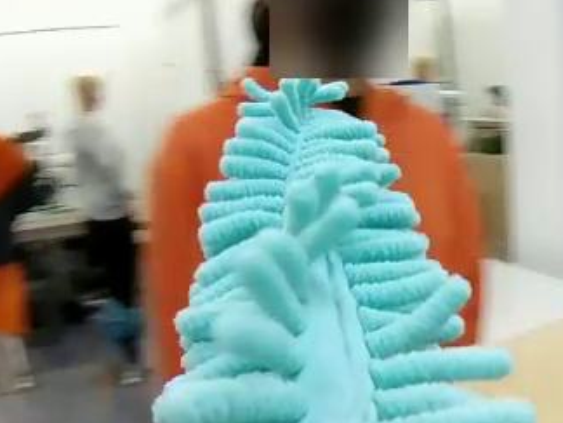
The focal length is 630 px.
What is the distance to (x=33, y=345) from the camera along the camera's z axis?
12.653 ft

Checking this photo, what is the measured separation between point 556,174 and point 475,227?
45.42 inches

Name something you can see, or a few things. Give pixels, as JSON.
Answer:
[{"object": "turquoise duster", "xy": [317, 366]}]

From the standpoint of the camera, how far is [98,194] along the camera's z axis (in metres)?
3.073

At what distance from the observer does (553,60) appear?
1.801 meters

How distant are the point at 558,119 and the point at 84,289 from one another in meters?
3.644

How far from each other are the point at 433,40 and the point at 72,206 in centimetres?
288.6

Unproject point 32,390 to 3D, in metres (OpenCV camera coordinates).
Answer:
(-1.380, 0.990, 3.204)

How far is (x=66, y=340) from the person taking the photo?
393.8 cm

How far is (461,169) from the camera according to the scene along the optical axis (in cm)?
89.3

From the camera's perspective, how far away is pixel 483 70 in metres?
4.297

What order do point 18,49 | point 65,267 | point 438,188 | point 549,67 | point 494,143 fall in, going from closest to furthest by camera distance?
1. point 438,188
2. point 549,67
3. point 494,143
4. point 65,267
5. point 18,49

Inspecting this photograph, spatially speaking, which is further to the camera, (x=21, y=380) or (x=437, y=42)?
(x=437, y=42)

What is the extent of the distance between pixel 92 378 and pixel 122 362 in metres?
0.193

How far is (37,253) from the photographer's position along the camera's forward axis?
13.763ft

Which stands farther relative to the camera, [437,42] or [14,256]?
[437,42]

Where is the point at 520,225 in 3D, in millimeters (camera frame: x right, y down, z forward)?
(821, 47, 2059)

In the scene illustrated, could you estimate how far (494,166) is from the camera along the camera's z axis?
7.728 feet
